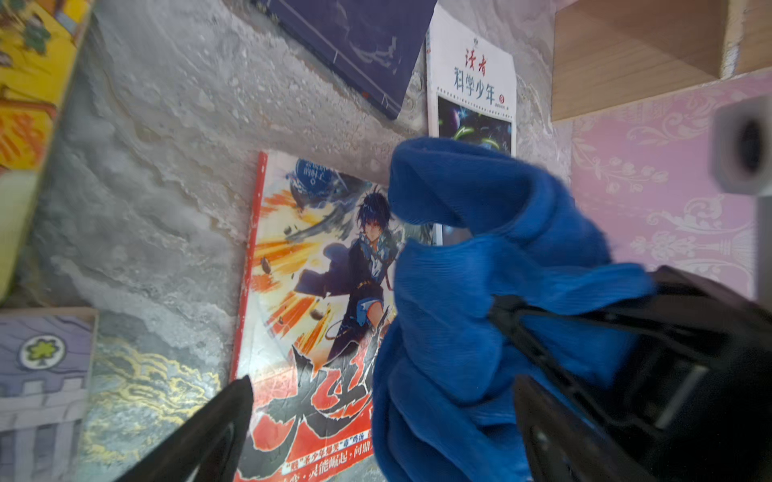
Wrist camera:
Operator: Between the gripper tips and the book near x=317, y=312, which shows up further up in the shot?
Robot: the book near x=317, y=312
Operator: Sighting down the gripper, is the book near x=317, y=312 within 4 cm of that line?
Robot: no
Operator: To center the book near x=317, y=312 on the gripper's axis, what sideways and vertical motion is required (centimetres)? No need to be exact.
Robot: left 5 cm; down 4 cm
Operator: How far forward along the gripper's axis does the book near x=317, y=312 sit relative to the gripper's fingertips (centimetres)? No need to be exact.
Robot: 8 cm
